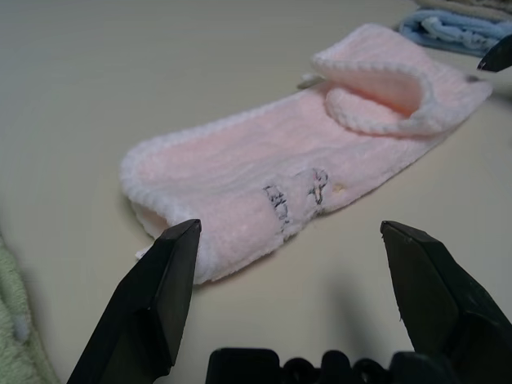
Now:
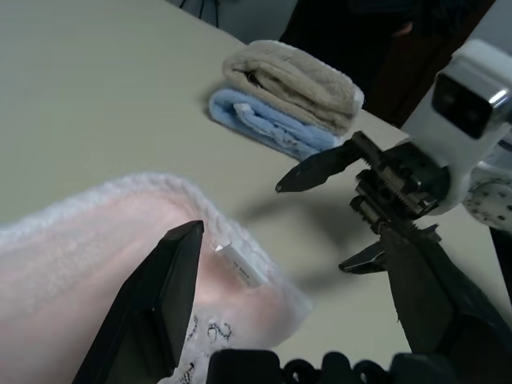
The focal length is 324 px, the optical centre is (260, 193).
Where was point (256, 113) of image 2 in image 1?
[443, 23]
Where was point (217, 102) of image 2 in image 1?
[407, 24]
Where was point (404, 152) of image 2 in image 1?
out of view
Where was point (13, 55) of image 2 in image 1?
[267, 20]
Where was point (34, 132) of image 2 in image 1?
[298, 46]
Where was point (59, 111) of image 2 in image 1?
[304, 39]
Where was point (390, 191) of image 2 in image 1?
out of view
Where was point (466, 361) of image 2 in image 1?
on the gripper
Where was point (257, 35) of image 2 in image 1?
hidden
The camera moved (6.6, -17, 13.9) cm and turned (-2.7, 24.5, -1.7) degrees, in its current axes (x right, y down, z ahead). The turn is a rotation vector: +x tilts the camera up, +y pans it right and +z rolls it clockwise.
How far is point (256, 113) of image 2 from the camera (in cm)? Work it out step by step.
Same point in image 1: (443, 23)
Lens distortion: small
Without the rotation = (443, 23) rotated by (2.7, -24.5, 1.7) degrees = (295, 30)
Parallax in y = 30 - 113 = -83 px
Pixels from centre = 30 - 193 = -163 px
Depth = (focal length * move down - pixels from centre * move ahead) / parallax = (324 * (-17) - (-163) * 13.9) / (-83) = (-5508 - (-2265.7)) / (-83) = -3242.3 / (-83) = 39.1 cm
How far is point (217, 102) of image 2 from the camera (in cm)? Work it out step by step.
Same point in image 1: (407, 24)
Lens distortion: small
Without the rotation = (407, 24) rotated by (2.7, -24.5, 1.7) degrees = (266, 23)
Parallax in y = 23 - 102 = -79 px
Pixels from centre = 23 - 193 = -170 px
Depth = (focal length * move down - pixels from centre * move ahead) / parallax = (324 * (-17) - (-170) * 13.9) / (-79) = (-5508 - (-2363)) / (-79) = -3145 / (-79) = 39.8 cm
